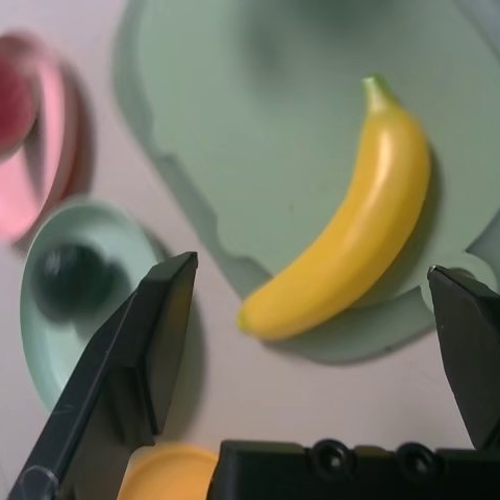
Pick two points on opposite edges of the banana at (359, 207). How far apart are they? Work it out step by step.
Physical size ≈ 12.2 cm
Opposite edges: (290, 336), (409, 115)
Apparent size = sqrt((409 - 290)^2 + (336 - 115)^2) = 251 px
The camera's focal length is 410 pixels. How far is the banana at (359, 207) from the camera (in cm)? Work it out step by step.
Distance from the camera = focal length * physical size / apparent size = 410 * 12.2 / 251 = 19.9 cm
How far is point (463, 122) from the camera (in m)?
0.19
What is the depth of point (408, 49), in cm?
20.0
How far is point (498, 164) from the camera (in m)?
0.18
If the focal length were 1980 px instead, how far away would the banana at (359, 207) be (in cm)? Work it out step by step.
Distance from the camera = focal length * physical size / apparent size = 1980 * 12.2 / 251 = 96.2 cm
